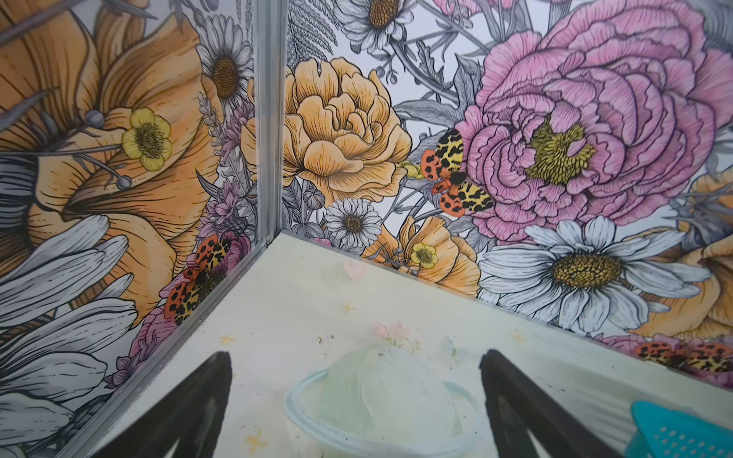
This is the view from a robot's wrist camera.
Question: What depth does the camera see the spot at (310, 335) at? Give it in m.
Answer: It's 0.414 meters away.

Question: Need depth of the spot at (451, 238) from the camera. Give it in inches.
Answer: About 20.7 inches.

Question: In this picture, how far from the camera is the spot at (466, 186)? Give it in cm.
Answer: Approximately 46.8 centimeters.

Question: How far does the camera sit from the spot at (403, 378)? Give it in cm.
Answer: The spot at (403, 378) sits about 39.0 centimeters away.

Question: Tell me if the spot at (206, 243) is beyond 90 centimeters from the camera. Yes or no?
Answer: no

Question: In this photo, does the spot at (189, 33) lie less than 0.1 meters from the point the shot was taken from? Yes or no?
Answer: no

